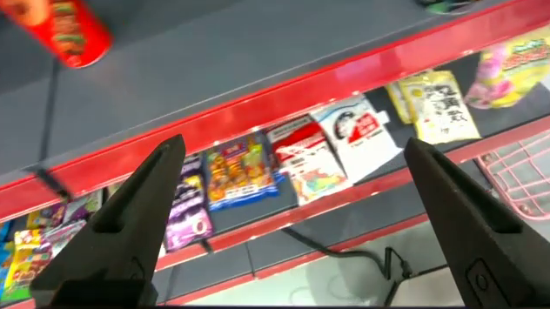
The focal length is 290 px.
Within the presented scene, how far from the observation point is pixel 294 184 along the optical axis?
663 millimetres

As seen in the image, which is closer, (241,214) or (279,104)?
(279,104)

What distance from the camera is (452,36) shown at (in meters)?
0.288

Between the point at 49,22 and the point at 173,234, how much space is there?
48.6 centimetres

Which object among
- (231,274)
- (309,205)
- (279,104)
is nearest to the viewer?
(279,104)

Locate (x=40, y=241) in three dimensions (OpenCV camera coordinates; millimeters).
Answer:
(-597, 222, 725)

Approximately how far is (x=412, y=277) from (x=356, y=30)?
98.4 cm

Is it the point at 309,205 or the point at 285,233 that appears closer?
the point at 309,205

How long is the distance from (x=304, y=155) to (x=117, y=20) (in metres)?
0.432

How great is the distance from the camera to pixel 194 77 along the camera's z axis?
1.023ft

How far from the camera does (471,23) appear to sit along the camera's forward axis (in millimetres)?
286

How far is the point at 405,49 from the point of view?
0.286 m

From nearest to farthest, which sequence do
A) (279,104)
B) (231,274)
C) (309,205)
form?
(279,104) < (309,205) < (231,274)

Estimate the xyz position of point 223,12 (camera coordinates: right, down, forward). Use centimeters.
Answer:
(-6.5, -17.5, 35.7)

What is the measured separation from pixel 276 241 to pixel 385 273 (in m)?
0.401

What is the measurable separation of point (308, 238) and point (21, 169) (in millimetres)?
847

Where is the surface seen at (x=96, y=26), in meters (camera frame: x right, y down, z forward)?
(-0.217, -0.155, 0.349)

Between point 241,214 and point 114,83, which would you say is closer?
point 114,83

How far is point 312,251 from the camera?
983 millimetres

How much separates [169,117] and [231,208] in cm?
41.5

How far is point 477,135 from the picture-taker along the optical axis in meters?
0.649

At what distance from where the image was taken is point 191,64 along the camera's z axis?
0.323 metres

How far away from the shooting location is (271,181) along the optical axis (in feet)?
2.171
